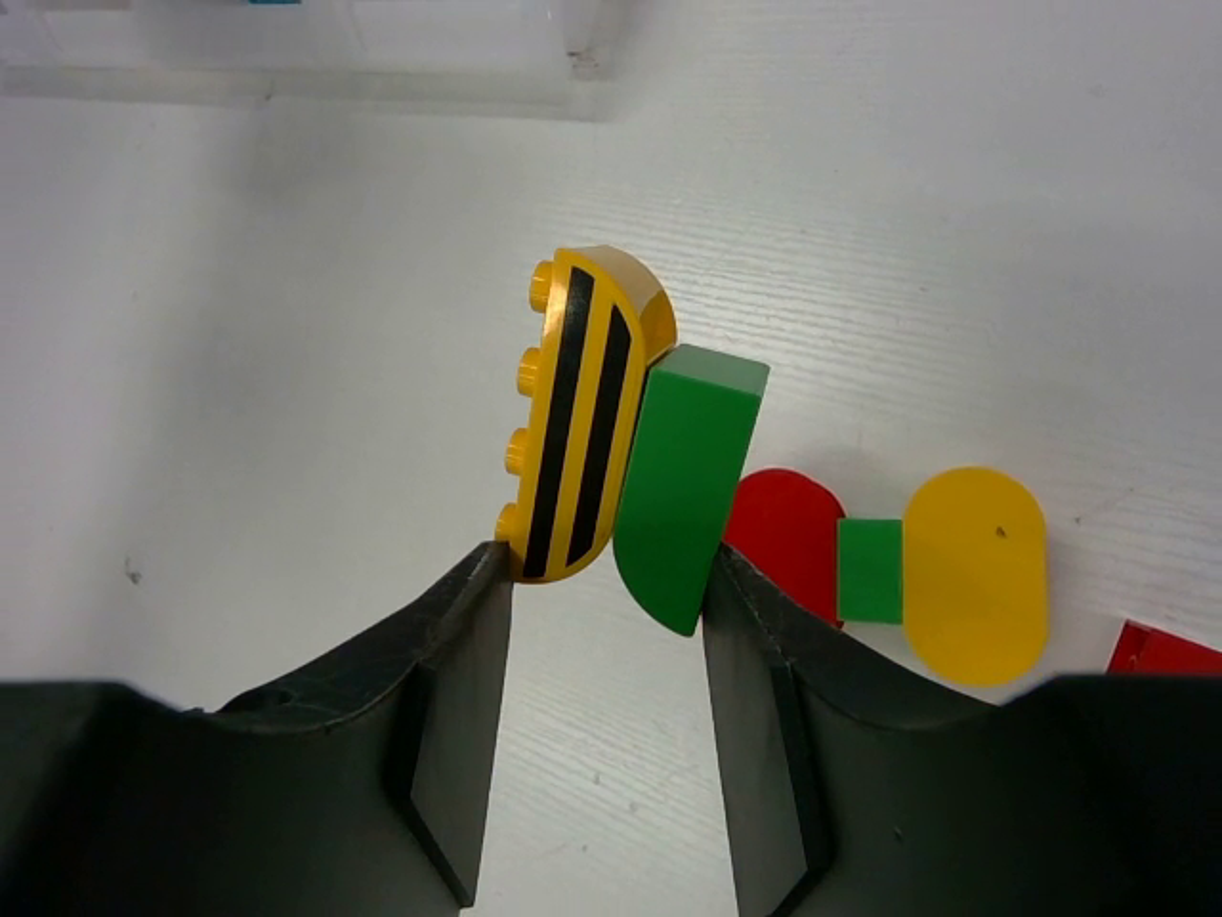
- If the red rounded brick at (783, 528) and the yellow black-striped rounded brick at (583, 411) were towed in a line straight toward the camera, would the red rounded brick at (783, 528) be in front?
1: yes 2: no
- 2: no
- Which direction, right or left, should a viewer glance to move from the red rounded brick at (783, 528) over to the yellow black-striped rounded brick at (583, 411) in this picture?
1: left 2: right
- 1: left
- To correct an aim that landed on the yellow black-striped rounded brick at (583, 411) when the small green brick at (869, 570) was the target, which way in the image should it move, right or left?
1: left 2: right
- 2: right
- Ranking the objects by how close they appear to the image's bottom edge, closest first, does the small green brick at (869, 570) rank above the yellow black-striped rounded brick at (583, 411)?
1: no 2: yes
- 2: yes
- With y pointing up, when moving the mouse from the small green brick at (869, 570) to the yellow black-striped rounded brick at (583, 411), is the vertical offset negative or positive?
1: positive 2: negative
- 1: positive
